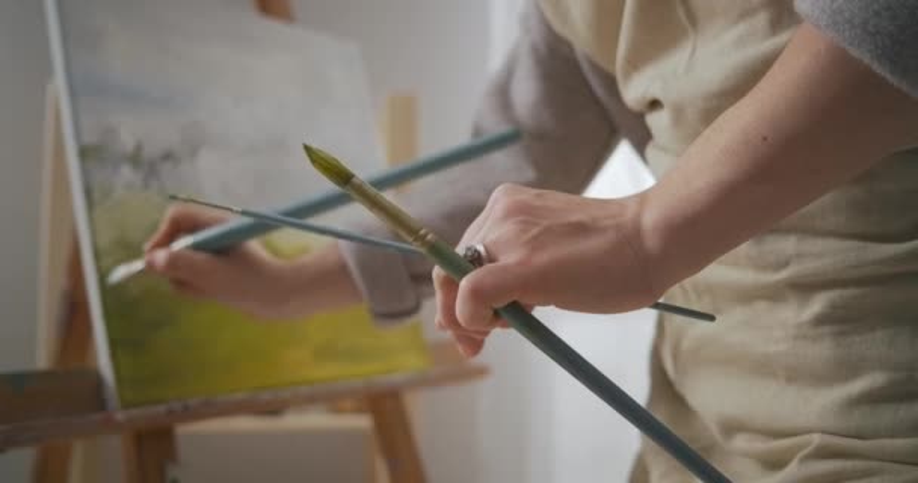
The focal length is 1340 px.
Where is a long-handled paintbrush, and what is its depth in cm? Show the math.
Location: (373, 240)
Edge pixels: (169, 195), (713, 317)
Apparent size = sqrt((713 - 169)^2 + (317 - 195)^2) = 558 px
Actual size: about 28.0 cm
Distance = focal length * actual size / apparent size = 1340 * 28.0 / 558 = 67.2 cm
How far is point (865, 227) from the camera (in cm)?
68.0
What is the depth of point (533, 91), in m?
0.890
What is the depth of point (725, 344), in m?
0.748
